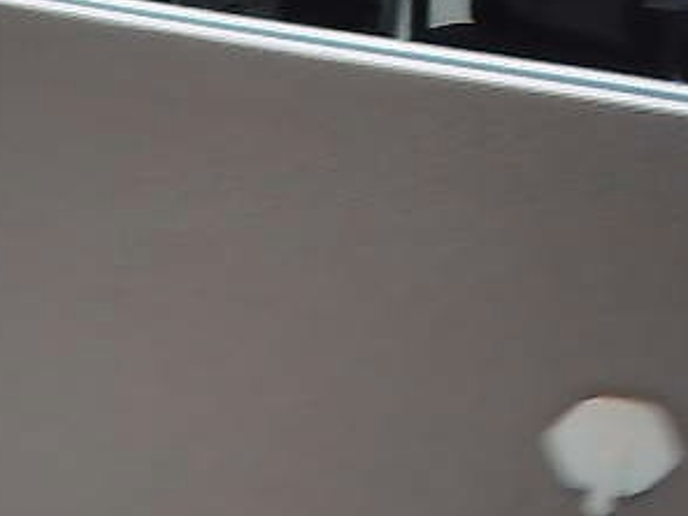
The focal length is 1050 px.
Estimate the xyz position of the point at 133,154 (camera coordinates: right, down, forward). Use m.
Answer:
(-0.058, -0.029, 0.292)

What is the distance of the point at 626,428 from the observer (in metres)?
0.293

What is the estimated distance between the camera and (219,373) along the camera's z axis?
31.7 centimetres

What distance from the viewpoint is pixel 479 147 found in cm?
27.0

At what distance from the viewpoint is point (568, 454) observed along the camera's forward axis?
30.0 centimetres

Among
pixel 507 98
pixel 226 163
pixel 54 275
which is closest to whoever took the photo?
pixel 507 98

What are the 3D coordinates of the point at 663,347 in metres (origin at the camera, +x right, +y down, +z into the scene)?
(0.081, 0.023, 0.283)

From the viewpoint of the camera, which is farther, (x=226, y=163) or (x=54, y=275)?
(x=54, y=275)

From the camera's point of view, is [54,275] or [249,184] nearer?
[249,184]

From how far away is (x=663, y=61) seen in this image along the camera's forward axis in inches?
93.54

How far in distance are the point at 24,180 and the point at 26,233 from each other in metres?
0.018

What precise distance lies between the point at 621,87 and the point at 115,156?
0.132m

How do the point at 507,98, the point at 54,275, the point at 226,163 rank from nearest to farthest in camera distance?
the point at 507,98, the point at 226,163, the point at 54,275

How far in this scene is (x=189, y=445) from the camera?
333 mm

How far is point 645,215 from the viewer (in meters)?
0.268

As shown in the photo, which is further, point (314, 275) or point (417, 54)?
point (314, 275)

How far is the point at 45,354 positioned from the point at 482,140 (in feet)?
0.504

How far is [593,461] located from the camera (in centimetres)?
29.9

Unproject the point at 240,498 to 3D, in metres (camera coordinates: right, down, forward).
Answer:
(-0.033, 0.078, 0.338)

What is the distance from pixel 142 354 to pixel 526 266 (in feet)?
0.387

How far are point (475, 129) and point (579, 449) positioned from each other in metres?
0.095

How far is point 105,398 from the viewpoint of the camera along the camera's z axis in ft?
1.089

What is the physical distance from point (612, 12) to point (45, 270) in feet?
7.596
